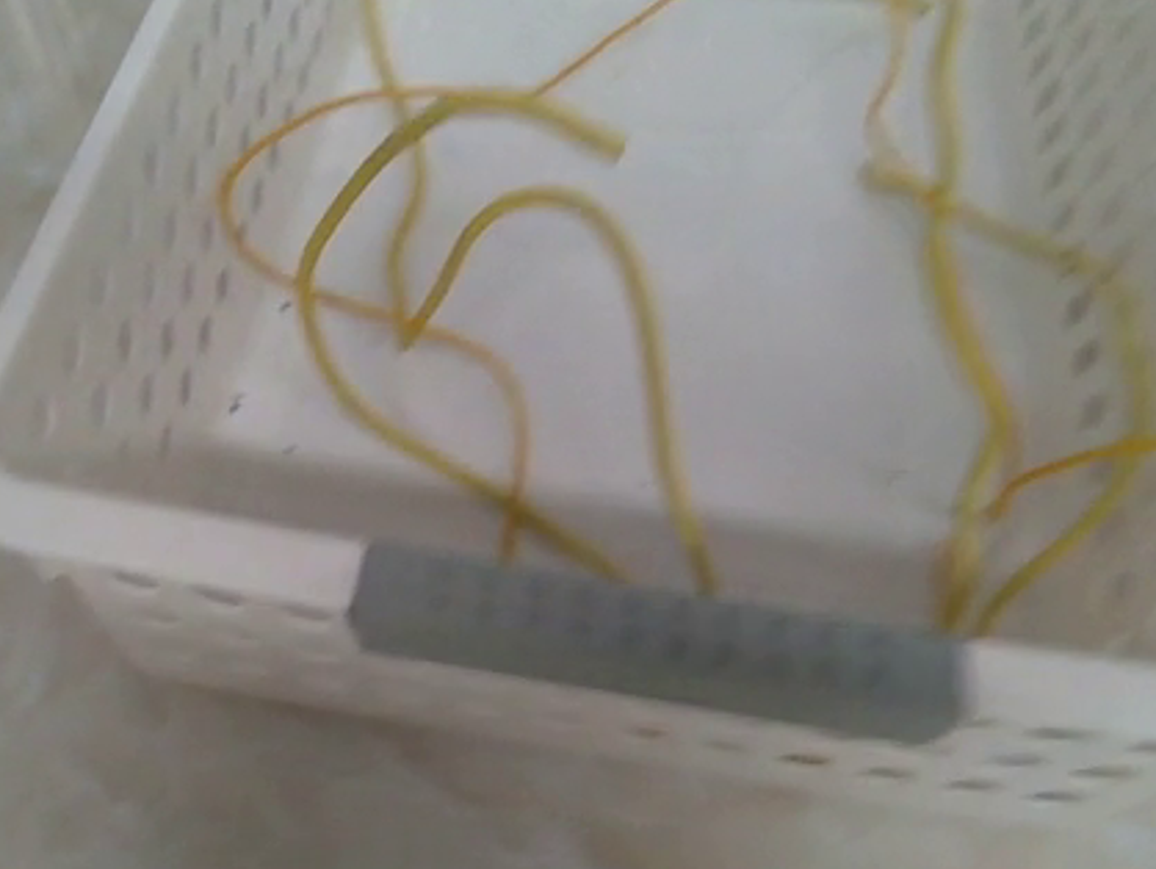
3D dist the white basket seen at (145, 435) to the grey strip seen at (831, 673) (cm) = 14
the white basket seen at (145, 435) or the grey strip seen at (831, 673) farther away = white basket
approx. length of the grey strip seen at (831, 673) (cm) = 8
